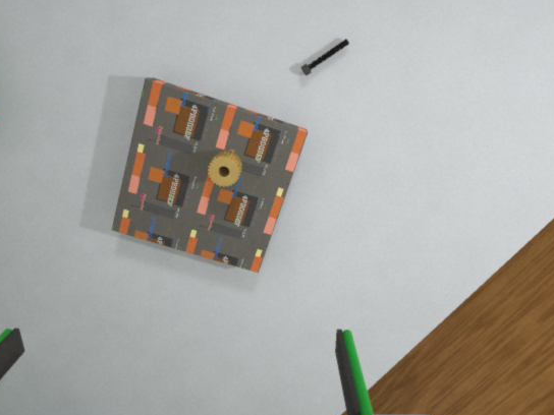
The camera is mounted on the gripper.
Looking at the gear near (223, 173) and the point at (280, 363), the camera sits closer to the gear near (223, 173).
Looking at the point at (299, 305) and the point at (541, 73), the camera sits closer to the point at (541, 73).
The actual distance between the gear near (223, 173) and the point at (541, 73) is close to 251 millimetres.
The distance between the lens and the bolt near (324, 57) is 283 millimetres.
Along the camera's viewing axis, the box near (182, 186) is 301 millimetres out.
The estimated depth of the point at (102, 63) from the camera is 290 millimetres.
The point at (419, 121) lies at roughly 304 millimetres from the camera.
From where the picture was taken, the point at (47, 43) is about 285 millimetres away.
